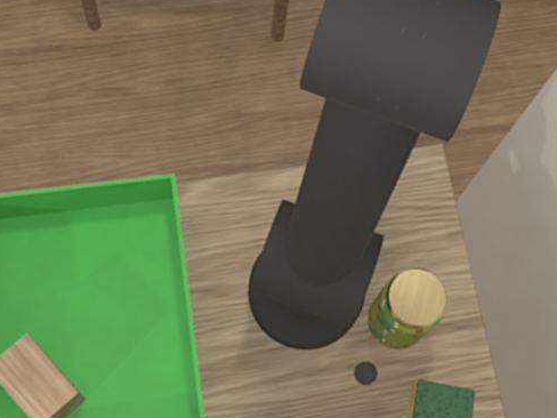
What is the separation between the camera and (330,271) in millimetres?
904

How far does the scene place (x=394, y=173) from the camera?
75.3 cm

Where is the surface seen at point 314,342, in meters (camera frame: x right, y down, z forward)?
(0.037, 0.138, 1.064)

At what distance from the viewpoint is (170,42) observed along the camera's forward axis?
2.158m

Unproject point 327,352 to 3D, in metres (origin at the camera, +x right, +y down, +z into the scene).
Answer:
(0.052, 0.153, 1.096)

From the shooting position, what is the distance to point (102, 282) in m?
1.101

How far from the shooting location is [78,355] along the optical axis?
3.536 feet

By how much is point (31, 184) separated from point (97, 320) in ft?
3.358

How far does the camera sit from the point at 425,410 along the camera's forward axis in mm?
1043

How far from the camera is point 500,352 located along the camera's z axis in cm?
137.4

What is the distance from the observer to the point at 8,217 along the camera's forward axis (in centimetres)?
111.4
